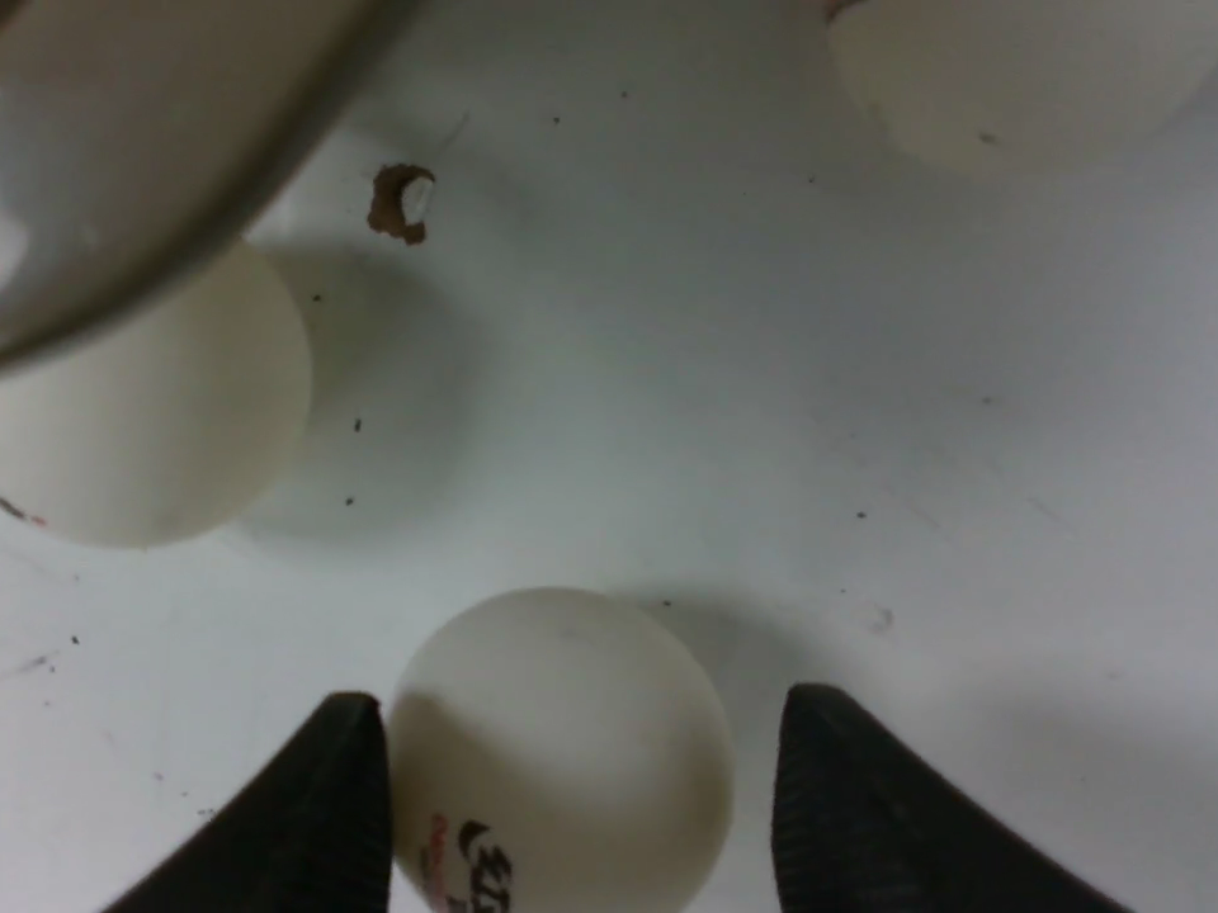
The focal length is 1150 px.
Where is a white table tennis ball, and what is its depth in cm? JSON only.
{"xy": [557, 731], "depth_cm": 11.4}
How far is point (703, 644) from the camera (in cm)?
14.8
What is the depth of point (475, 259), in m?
0.147
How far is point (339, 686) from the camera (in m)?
0.154
